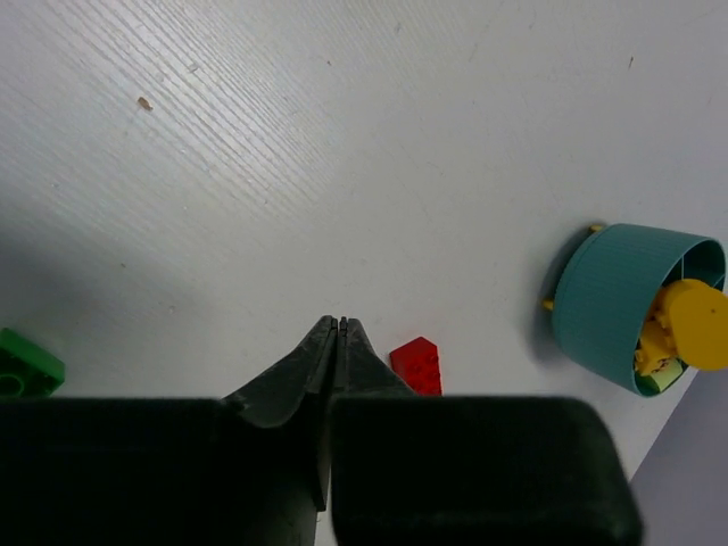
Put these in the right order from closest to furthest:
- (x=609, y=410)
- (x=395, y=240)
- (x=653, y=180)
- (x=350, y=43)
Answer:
(x=350, y=43)
(x=395, y=240)
(x=653, y=180)
(x=609, y=410)

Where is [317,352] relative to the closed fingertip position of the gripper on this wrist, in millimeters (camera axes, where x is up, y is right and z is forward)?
(-1, -4, -41)

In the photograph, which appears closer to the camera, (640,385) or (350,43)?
(350,43)

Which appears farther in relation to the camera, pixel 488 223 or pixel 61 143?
pixel 488 223

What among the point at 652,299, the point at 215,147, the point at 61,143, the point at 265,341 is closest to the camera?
the point at 61,143

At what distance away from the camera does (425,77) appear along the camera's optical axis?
286 mm

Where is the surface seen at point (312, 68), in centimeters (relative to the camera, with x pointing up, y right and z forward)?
(11.5, -2.4, 24.6)

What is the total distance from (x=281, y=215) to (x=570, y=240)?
29.8 cm

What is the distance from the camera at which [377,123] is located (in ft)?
0.911

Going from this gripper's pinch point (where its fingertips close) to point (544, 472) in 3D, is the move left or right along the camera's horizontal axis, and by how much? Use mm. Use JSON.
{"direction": "right", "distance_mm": 18}

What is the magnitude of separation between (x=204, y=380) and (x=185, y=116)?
0.149 meters

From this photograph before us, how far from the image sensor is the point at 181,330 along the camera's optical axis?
250 mm

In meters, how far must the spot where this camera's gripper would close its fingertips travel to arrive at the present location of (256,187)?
0.130

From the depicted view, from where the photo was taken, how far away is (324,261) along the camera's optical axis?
287 mm

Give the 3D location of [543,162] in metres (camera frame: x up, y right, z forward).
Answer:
(0.096, 0.157, 0.371)

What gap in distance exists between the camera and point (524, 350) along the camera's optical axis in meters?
0.440

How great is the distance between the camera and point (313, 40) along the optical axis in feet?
0.793

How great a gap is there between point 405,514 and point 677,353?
0.391 metres

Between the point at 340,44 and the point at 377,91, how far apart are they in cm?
3.5

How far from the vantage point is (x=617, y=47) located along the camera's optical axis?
0.379 m

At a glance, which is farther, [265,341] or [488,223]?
[488,223]

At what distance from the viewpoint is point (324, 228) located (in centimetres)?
28.0

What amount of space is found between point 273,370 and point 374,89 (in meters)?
0.221

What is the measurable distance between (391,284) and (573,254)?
0.221m

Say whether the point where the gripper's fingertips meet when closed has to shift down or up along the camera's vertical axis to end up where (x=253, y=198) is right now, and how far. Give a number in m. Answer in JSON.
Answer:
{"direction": "up", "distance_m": 0.061}

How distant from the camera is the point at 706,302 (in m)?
0.318

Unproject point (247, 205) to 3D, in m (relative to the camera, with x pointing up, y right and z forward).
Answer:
(0.040, -0.060, 0.249)
